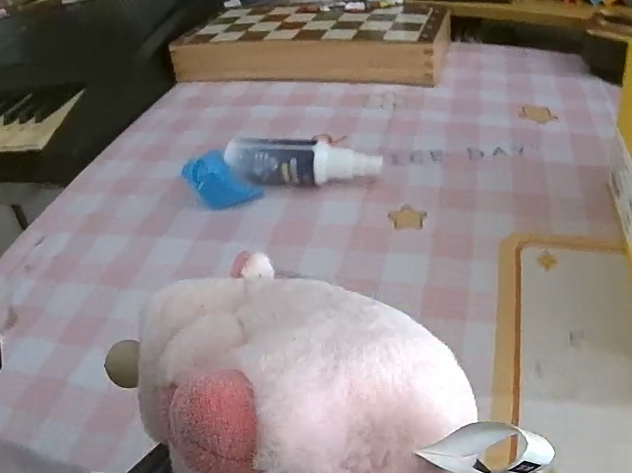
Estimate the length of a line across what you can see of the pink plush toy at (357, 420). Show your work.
Real size ≈ 5.5 cm
Edge pixels: (172, 468), (472, 391)
Apparent size = sqrt((472 - 172)^2 + (468 - 391)^2) = 310 px
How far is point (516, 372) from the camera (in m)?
0.29
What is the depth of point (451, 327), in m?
0.32
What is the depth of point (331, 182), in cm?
43.8
